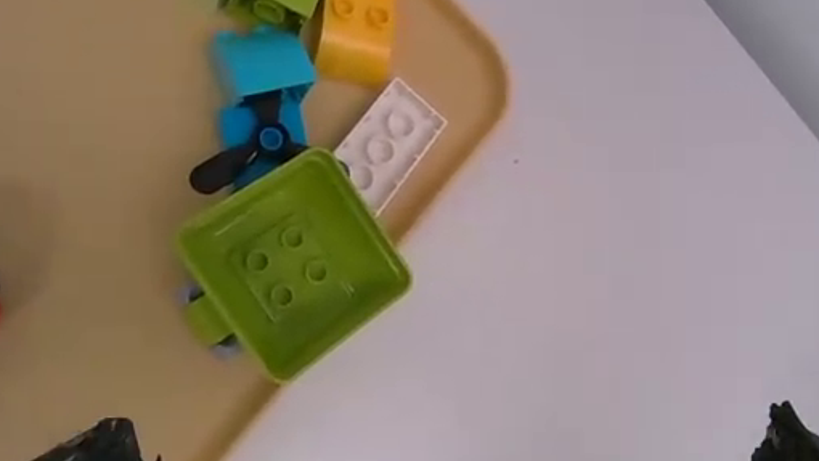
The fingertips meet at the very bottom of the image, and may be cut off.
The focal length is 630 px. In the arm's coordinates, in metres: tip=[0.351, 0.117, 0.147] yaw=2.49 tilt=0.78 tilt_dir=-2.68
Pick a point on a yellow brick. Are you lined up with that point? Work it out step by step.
Yellow brick: at (357, 13)
Spot straight below the gripper: (272, 405)
Offset right in the picture ≈ 0.024 m
Offset up in the picture ≈ 0.168 m
Picture right, in the arm's axes = (cos(yaw), sin(yaw)) = (cos(2.49), sin(2.49)) = (-0.795, 0.606)
Picture up, in the arm's axes = (-sin(yaw), cos(yaw)) = (-0.606, -0.795)
Move = offset right · picture right + offset up · picture up = 0.024 · (-0.795, 0.606) + 0.168 · (-0.606, -0.795) = (-0.121, -0.119) m
Goal = tip + move = (0.351, 0.117) + (-0.121, -0.119) = (0.230, -0.002) m
Length of the move = √((-0.121)² + (-0.119)²) = 0.170 m
Lined up (within 0.02 m)? 0.170 ≥ 0.02, so no
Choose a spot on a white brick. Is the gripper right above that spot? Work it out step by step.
White brick: at (392, 145)
Spot straight below the gripper: (272, 405)
Offset right in the picture ≈ 0.046 m
Offset up in the picture ≈ 0.113 m
Picture right, in the arm's axes = (cos(yaw), sin(yaw)) = (cos(2.49), sin(2.49)) = (-0.795, 0.606)
Picture up, in the arm's axes = (-sin(yaw), cos(yaw)) = (-0.606, -0.795)
Move = offset right · picture right + offset up · picture up = 0.046 · (-0.795, 0.606) + 0.113 · (-0.606, -0.795) = (-0.105, -0.062) m
Goal = tip + move = (0.351, 0.117) + (-0.105, -0.062) = (0.246, 0.055) m
Length of the move = √((-0.105)² + (-0.062)²) = 0.122 m
Lined up (within 0.02 m)? 0.122 ≥ 0.02, so no
